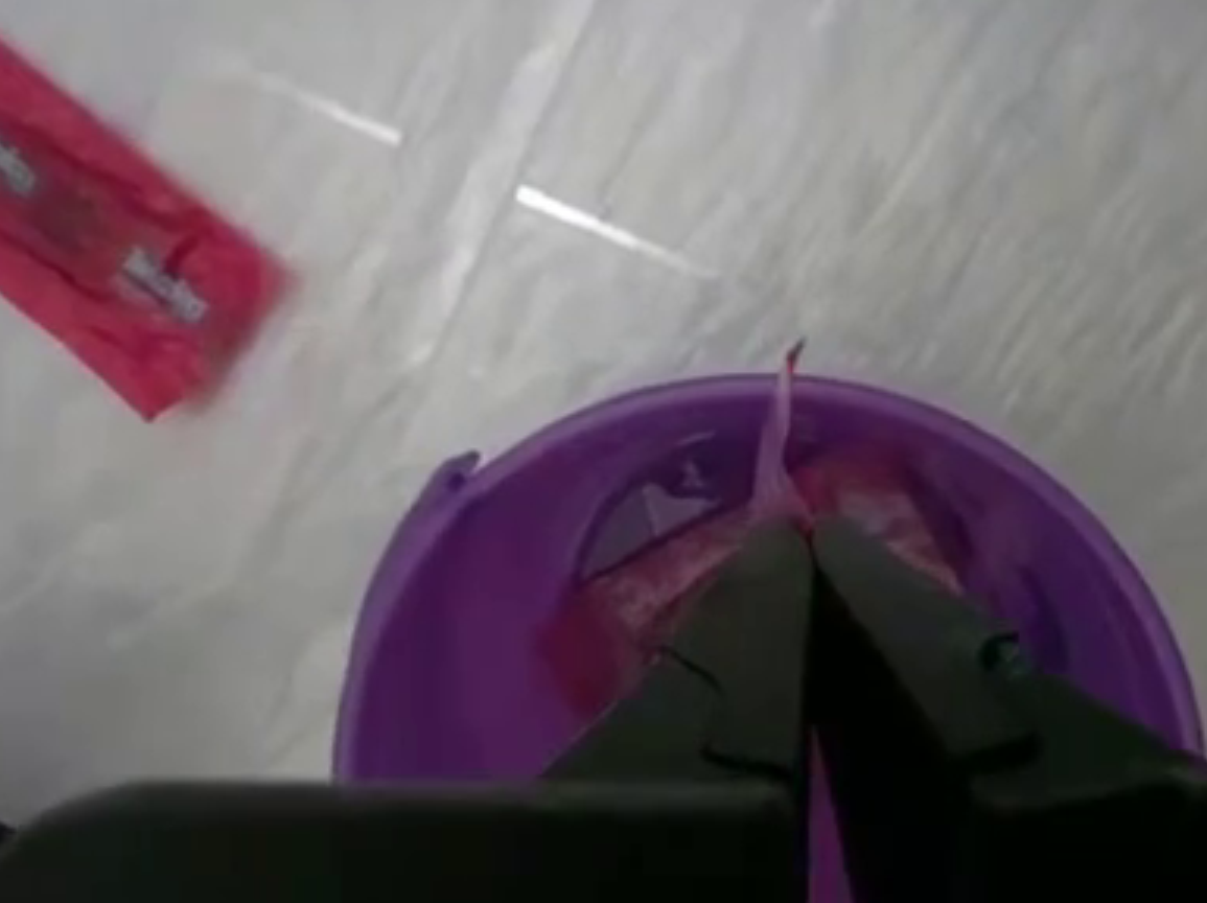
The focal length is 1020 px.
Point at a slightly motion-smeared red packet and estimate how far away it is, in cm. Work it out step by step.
Pixel: (64, 221)
Endpoints: (14, 303), (136, 148)
Span in the image = √((136 - 14)² + (303 - 148)²) = 197 px
Real span ≈ 5.6 cm
Distance from the camera = focal length × real span / span in the image = 1020 × 5.6 / 197 = 29.0 cm
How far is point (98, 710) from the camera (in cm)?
29.3
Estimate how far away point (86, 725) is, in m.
0.29
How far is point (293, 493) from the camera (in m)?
0.29
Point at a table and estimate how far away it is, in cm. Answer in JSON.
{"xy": [600, 221], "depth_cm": 28.1}
